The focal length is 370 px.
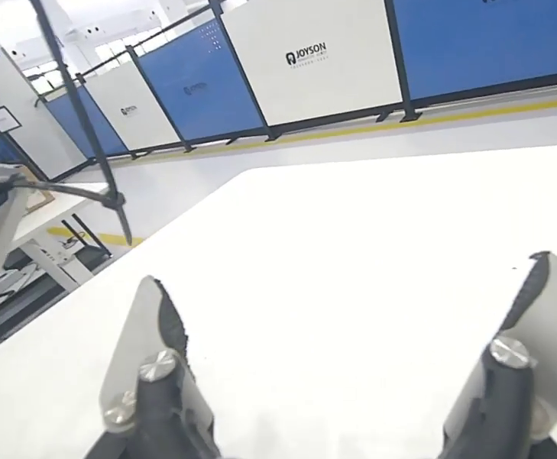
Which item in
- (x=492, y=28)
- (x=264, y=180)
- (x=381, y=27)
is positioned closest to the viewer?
(x=264, y=180)

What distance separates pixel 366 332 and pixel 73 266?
59.08 inches

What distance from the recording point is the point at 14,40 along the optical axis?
5.219m

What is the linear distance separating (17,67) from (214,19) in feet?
10.017

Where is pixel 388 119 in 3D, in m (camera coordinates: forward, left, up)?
(2.431, -0.814, 0.771)

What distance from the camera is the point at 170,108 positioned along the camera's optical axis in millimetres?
3882

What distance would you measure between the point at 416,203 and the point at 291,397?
253mm

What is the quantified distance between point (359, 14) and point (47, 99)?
4104 millimetres

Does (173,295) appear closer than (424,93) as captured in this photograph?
Yes

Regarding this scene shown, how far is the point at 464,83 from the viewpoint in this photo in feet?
6.731

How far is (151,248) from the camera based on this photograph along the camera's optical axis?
582 millimetres

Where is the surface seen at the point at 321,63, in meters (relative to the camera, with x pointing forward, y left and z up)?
(2.589, -0.352, 1.178)

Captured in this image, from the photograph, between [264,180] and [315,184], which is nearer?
[315,184]

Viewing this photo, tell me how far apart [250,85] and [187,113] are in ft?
3.101

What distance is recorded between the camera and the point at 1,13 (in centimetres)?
515.2

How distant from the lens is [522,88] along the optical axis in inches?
73.41

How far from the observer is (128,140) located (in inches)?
179.78

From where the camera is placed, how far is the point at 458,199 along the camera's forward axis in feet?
1.154

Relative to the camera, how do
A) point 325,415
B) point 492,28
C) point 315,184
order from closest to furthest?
point 325,415 → point 315,184 → point 492,28

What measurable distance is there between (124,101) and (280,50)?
6.997ft

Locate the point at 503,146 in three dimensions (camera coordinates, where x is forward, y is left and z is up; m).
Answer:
(1.554, -1.108, 0.406)

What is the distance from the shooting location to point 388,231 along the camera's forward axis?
1.171ft

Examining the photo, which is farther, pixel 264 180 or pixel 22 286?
pixel 22 286
